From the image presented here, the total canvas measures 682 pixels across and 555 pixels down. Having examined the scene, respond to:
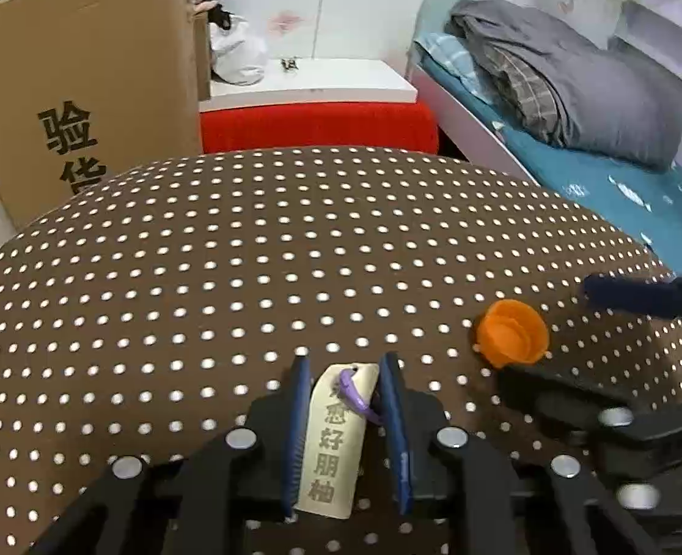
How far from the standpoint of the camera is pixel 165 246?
0.16m

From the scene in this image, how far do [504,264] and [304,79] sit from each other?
1.08 m

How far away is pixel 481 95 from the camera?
1032 mm

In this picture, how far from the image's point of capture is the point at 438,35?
115.4cm

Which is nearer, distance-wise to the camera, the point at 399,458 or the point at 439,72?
the point at 399,458

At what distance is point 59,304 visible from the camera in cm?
13.4

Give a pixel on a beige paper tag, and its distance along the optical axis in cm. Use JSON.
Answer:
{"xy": [332, 451], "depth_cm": 11.2}

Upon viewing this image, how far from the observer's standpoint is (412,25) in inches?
46.35

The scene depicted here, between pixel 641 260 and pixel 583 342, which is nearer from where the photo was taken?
pixel 583 342

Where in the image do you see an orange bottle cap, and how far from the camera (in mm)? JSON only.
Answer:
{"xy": [511, 333], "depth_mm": 142}

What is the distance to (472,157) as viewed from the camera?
1.07 m

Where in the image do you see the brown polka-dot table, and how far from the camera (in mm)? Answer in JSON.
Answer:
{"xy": [192, 292], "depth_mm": 149}

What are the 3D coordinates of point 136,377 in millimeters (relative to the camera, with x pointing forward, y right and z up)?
(122, -76, -37)

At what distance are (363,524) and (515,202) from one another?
0.20 meters

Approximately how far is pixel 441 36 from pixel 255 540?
1486mm

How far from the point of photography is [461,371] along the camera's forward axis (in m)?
0.14

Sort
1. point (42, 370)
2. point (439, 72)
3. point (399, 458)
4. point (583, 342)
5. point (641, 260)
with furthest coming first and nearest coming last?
1. point (439, 72)
2. point (641, 260)
3. point (583, 342)
4. point (42, 370)
5. point (399, 458)

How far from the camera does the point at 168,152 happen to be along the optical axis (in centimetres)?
62.9

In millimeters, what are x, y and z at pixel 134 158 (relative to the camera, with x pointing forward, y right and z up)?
(602, -388, 222)

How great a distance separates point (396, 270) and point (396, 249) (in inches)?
0.49
